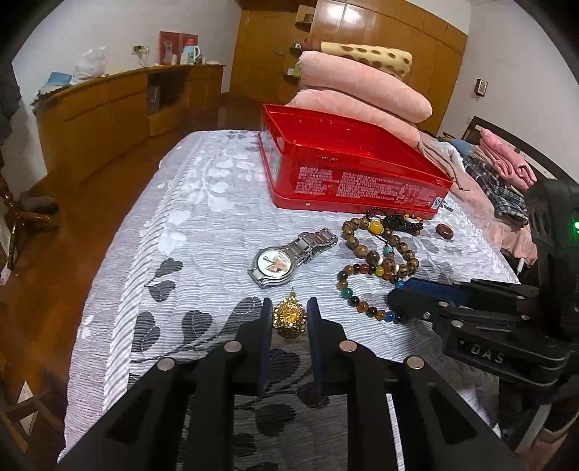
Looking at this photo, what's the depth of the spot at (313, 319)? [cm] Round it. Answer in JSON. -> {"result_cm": 10}
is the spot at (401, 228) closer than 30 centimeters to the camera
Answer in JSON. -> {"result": true}
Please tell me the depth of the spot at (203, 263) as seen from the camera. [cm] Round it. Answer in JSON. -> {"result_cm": 16}
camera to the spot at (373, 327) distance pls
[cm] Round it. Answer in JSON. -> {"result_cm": 14}
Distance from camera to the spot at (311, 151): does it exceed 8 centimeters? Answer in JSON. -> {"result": true}
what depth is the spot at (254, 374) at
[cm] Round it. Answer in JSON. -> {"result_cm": 7}
